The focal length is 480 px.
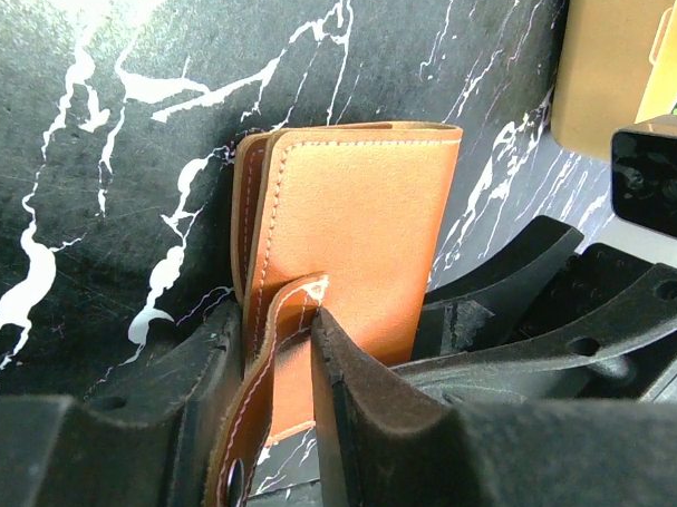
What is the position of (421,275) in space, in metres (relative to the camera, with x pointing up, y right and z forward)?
(-0.008, 0.028, 0.171)

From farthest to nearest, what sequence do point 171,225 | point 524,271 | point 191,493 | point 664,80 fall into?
point 664,80, point 524,271, point 171,225, point 191,493

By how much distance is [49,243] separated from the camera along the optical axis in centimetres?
9.3

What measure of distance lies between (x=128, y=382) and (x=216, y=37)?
2.95 inches

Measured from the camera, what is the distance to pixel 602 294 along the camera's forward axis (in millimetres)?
197

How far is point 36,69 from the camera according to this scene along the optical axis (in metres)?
0.078

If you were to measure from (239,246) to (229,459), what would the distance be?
0.055 m

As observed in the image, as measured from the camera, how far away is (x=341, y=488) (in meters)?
0.069

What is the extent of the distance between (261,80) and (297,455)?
181 millimetres

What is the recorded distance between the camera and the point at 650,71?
0.741ft

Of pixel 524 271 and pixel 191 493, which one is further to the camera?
pixel 524 271

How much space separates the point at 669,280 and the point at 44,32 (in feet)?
0.634

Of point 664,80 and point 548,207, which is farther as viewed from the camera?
point 548,207

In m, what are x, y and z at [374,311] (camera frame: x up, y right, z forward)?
(-0.019, 0.011, 0.163)

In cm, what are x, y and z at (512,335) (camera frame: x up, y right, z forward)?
(-3.5, 7.3, 21.5)

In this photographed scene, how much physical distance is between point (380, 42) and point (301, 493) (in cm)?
22.9

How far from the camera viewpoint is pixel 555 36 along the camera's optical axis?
24.8 cm

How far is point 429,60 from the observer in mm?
173

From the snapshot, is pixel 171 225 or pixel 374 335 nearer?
pixel 171 225

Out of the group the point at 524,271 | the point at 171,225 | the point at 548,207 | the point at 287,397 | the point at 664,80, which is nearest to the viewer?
the point at 171,225

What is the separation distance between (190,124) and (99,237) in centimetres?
3.3

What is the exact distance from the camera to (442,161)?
0.495ft

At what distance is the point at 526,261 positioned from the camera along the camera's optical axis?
0.210 meters
